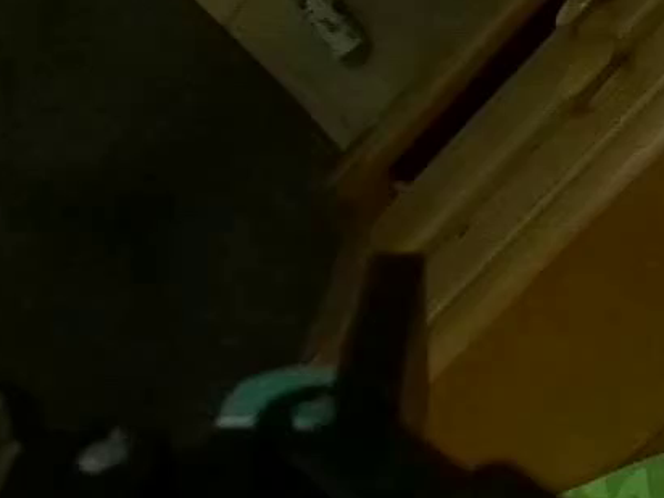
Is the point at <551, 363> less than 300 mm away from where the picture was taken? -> No.
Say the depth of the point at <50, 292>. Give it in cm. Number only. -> 144.2
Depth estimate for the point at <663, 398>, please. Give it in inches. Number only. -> 17.4
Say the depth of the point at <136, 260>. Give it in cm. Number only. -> 140.5
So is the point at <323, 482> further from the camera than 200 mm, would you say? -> No.
